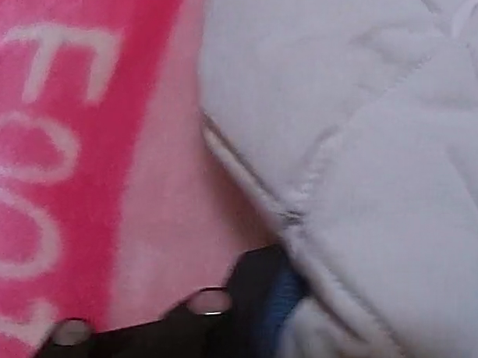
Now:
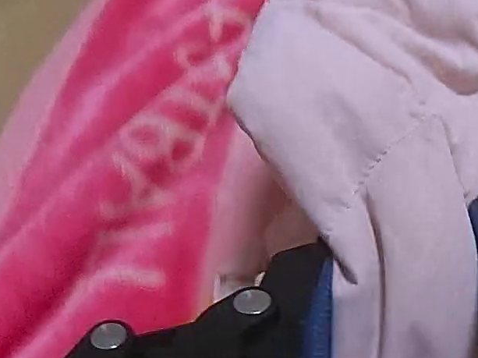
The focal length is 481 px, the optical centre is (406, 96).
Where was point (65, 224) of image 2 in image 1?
out of view
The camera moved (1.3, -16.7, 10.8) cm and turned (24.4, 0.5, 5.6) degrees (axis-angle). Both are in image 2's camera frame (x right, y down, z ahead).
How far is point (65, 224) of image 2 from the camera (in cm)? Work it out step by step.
Match in image 1: out of view, so can't triangulate
Depth by eye ≈ 18.0 cm
